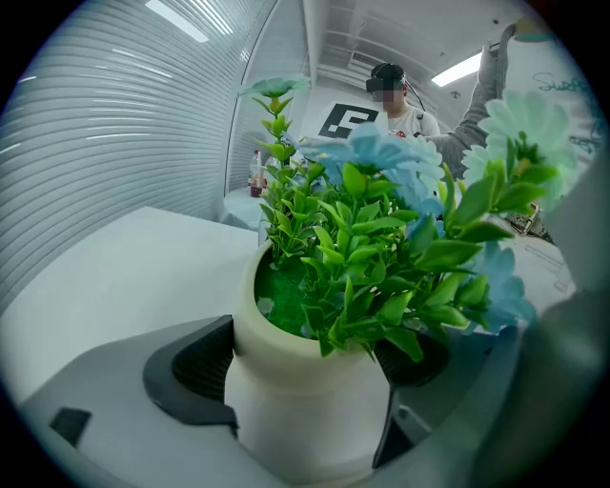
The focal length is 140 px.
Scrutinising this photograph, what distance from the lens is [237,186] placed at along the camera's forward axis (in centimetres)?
86.8

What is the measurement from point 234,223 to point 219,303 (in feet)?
1.226

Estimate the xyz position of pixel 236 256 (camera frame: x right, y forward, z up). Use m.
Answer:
(-0.105, 0.208, -0.018)

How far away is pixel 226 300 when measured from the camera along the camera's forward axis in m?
0.141

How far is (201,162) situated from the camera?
49.4cm

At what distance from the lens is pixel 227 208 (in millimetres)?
489

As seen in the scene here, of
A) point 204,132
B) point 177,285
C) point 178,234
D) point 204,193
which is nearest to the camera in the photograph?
point 177,285

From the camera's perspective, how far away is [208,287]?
14.8 centimetres

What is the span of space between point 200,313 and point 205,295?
2.3 centimetres

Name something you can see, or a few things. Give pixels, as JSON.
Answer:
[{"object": "pot", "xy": [303, 401]}]

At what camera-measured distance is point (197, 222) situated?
26.1 centimetres

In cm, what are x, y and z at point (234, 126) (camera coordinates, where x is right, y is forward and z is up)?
(-36.8, 57.8, 61.9)

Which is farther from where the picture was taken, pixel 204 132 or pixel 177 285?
pixel 204 132

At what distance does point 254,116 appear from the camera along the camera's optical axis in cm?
72.6

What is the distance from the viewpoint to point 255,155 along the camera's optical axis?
0.641 metres

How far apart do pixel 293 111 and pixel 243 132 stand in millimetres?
1257

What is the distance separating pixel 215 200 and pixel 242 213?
1.188 ft

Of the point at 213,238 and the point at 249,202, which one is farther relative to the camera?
the point at 249,202
